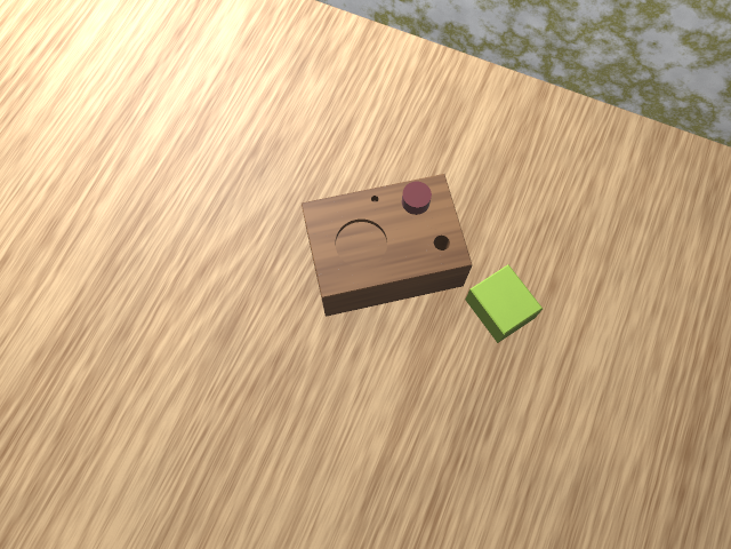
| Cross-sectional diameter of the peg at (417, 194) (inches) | 0.7 inches |
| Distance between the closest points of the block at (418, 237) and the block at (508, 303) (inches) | 0.3 inches |
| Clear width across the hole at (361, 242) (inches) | 1.3 inches |
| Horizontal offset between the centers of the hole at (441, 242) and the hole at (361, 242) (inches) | 1.9 inches |
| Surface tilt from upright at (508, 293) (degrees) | 90 deg |
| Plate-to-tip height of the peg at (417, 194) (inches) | 0.4 inches |
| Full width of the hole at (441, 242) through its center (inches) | 0.4 inches |
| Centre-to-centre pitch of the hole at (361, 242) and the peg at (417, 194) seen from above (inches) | 1.7 inches |
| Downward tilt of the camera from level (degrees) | 70 deg |
